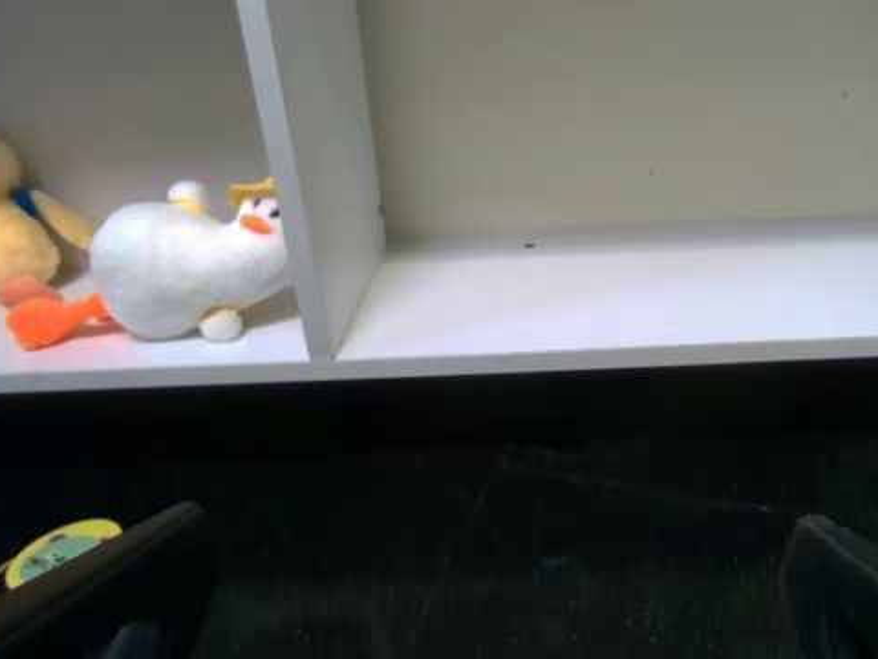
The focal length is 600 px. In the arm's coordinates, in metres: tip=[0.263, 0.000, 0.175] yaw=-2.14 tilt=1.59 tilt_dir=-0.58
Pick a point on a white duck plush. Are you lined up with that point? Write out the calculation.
White duck plush: pixel (183, 266)
Spot straight below the gripper: below the picture
Gap right in the picture: about -0.174 m
Gap up in the picture: about 0.221 m
Picture right, in the arm's axes = (cos(yaw), sin(yaw)) = (cos(-2.14), sin(-2.14)) = (-0.539, -0.842)
Picture up, in the arm's axes = (-sin(yaw), cos(yaw)) = (0.842, -0.539)
Move = gap right * picture right + gap up * picture up = -0.174 * (-0.539, -0.842) + 0.221 * (0.842, -0.539) = (0.280, 0.027) m
New position = tip + move = (0.263, 0.000) + (0.280, 0.027) = (0.543, 0.027) m
Length of the move = sqrt(0.280^2 + 0.027^2) = 0.281 m
Lined up (within 0.02 m)? 0.281 >= 0.02, so no
